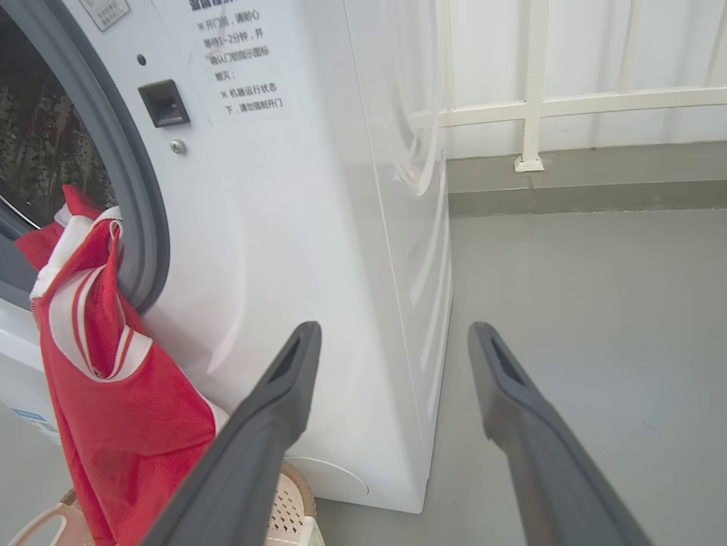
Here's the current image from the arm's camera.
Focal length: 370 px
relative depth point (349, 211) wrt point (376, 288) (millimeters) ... -41
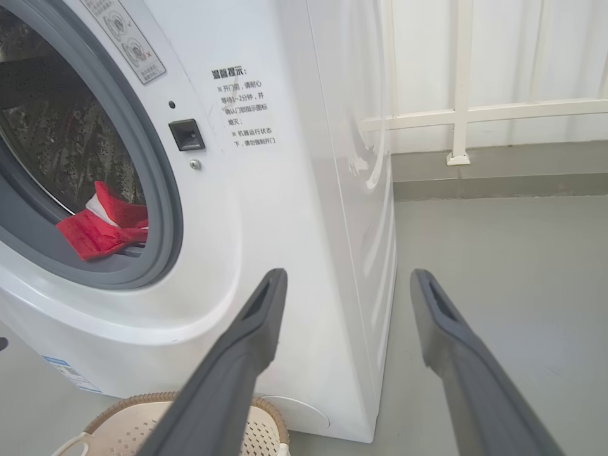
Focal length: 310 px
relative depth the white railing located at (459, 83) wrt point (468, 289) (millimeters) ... 187
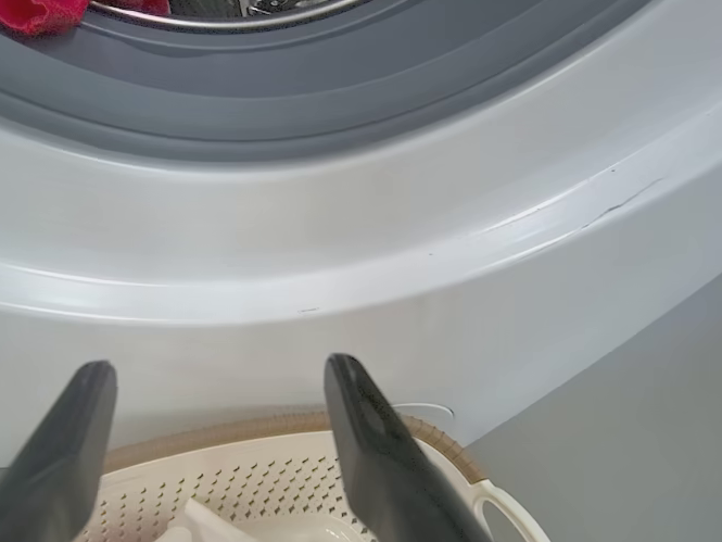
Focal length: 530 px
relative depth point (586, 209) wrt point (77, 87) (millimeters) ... 87
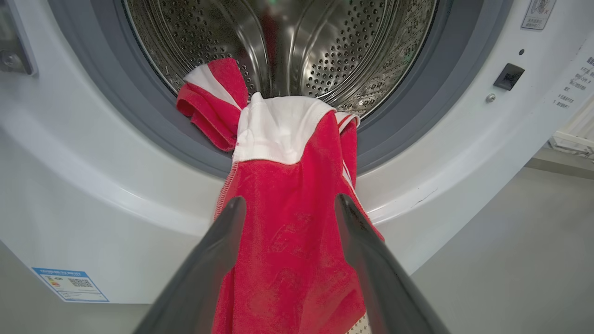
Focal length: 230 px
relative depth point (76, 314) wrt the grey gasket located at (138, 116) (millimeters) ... 145
